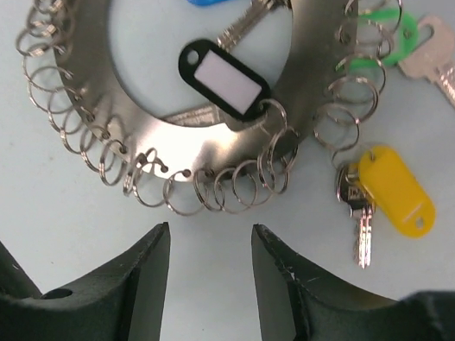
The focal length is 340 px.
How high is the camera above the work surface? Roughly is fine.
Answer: It's 17 centimeters up.
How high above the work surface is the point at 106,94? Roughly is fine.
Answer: It's 0 centimeters up.
